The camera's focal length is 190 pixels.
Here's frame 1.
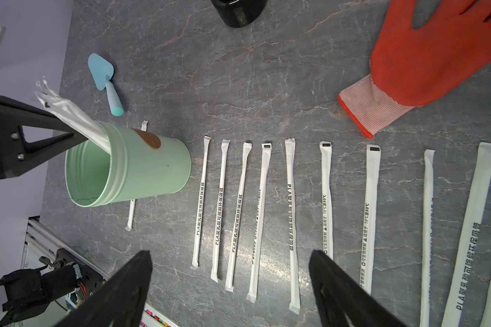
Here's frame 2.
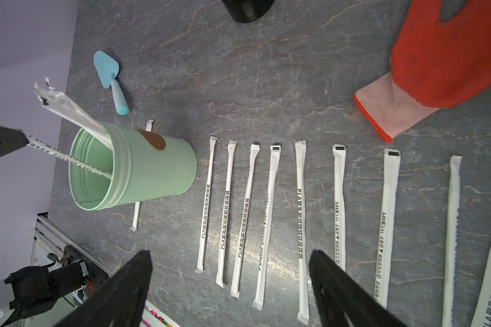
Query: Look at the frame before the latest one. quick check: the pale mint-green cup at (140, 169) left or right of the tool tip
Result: left
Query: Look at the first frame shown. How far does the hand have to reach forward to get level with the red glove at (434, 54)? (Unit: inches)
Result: 7.0 in
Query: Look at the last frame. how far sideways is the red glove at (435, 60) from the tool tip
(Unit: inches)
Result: right by 8.8 in
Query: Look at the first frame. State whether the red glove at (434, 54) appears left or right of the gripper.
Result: right
